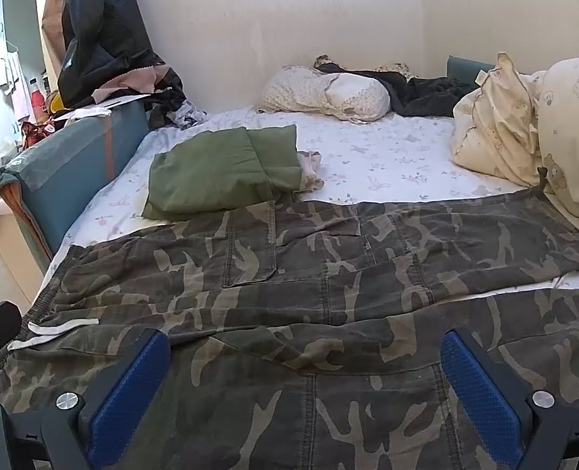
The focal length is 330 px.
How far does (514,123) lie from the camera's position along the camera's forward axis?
558mm

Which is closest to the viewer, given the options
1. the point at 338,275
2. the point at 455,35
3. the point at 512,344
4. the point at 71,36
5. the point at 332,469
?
the point at 332,469

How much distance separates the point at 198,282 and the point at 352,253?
0.23 m

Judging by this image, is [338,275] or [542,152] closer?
[338,275]

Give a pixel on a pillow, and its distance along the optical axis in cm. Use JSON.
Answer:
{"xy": [330, 95], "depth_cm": 115.4}

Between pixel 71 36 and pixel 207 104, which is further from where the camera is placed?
pixel 207 104

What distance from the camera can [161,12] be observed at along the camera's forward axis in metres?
1.23

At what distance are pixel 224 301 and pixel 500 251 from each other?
0.41 meters

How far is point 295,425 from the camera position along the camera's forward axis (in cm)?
26.3

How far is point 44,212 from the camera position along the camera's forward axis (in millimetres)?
487

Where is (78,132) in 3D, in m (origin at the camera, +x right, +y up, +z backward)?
(-0.510, 0.245, -0.643)

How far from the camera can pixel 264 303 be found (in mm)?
395

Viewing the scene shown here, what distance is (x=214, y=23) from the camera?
4.336 ft

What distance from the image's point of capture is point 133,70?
39.53 inches

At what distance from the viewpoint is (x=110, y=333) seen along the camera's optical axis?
1.150 feet

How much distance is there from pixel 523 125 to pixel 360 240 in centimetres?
47.6

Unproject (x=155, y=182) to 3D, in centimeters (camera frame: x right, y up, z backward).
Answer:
(-25.5, 10.0, -58.3)

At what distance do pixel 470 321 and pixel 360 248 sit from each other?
0.20 m
